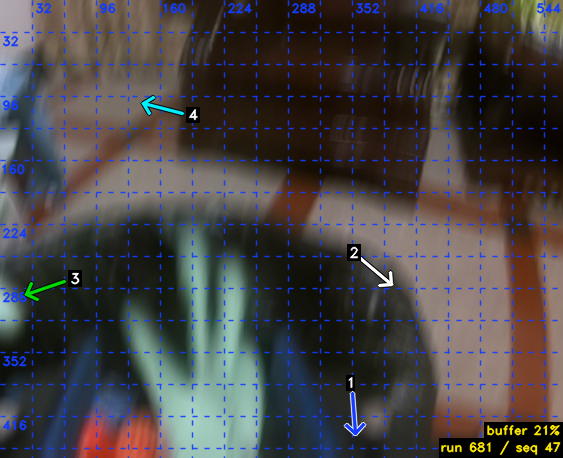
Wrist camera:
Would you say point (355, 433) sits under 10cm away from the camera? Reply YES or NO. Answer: YES
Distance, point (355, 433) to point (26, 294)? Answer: approx. 29.9cm
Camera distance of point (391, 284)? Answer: approx. 24.8cm
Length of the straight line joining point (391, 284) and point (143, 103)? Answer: approx. 179.3cm
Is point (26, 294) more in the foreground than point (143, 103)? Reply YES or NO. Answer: YES
